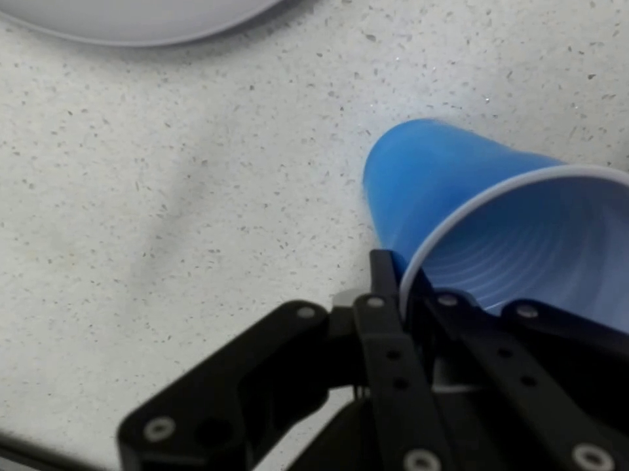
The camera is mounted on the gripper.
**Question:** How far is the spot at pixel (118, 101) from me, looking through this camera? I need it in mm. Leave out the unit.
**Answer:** 242

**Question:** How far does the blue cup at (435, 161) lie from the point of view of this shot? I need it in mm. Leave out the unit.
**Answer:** 175

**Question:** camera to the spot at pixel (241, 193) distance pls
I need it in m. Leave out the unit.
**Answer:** 0.266

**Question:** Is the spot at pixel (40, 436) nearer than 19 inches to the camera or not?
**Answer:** yes

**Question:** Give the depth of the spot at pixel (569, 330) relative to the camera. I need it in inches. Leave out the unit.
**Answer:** 4.5

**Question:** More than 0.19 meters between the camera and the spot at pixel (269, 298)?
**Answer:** yes

